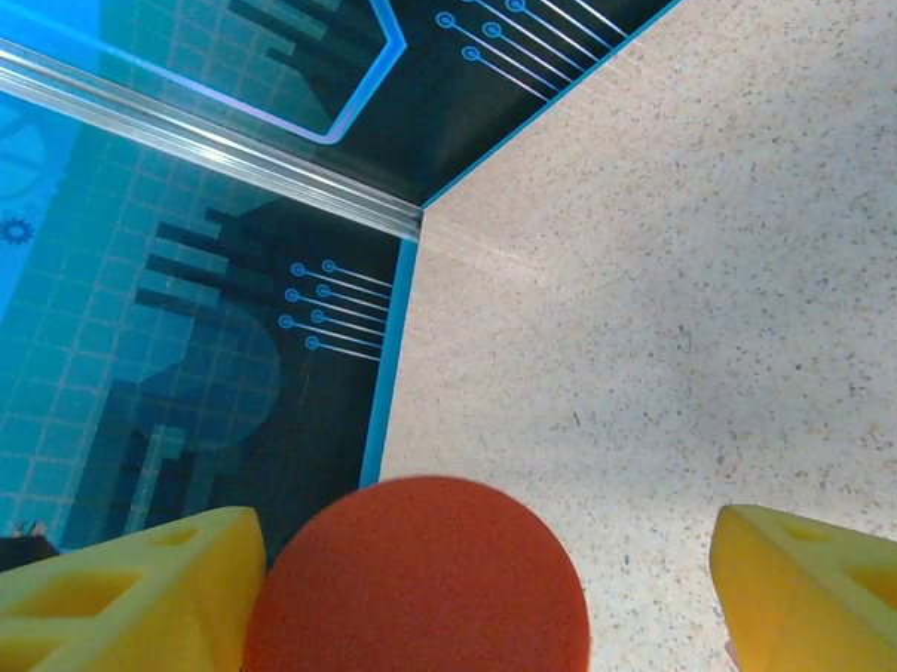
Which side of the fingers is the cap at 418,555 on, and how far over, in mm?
For the cap at 418,555: 11 millimetres to the left.
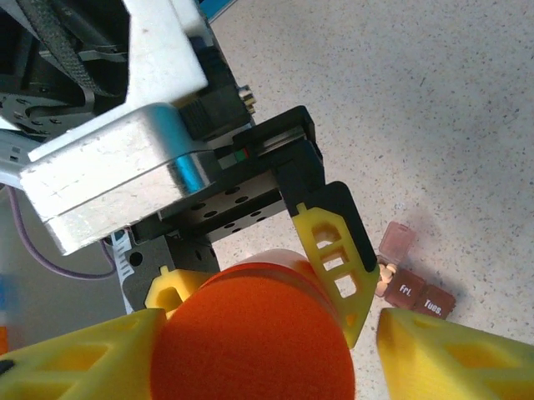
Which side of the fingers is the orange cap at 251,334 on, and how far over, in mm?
For the orange cap at 251,334: 5 millimetres to the left.
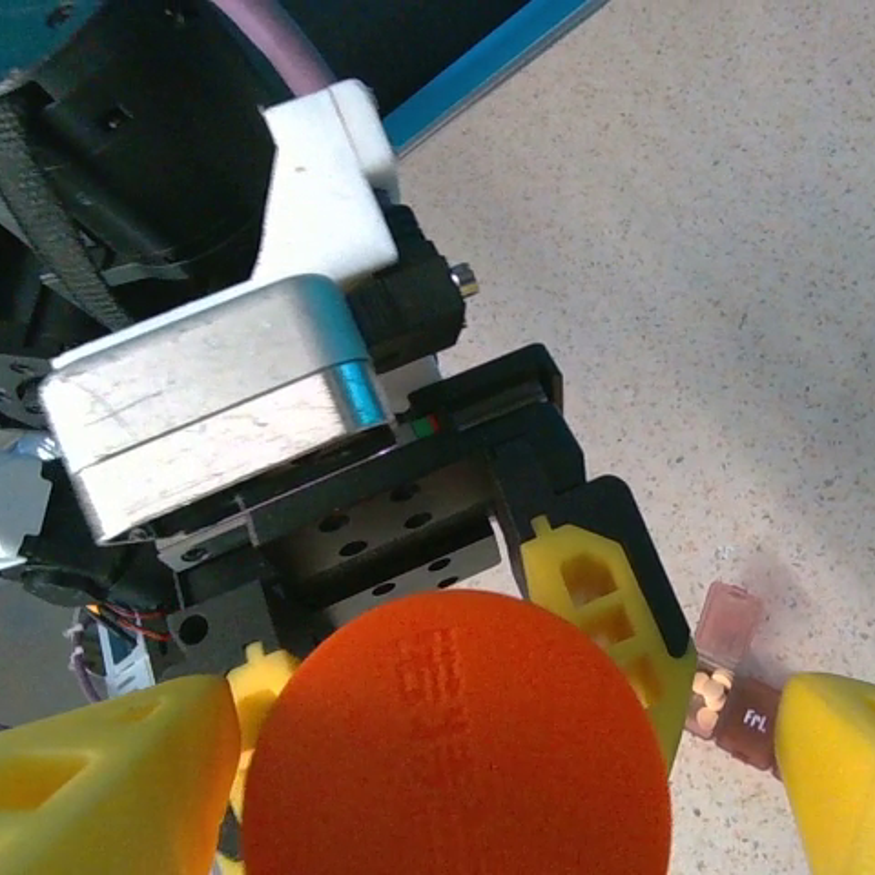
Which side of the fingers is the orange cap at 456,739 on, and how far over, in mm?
For the orange cap at 456,739: 6 millimetres to the left.
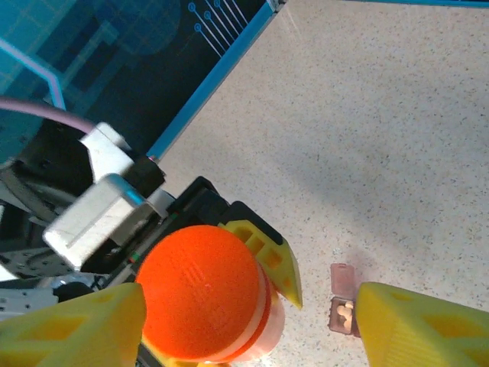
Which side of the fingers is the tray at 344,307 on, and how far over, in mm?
For the tray at 344,307: 115 millimetres to the right.
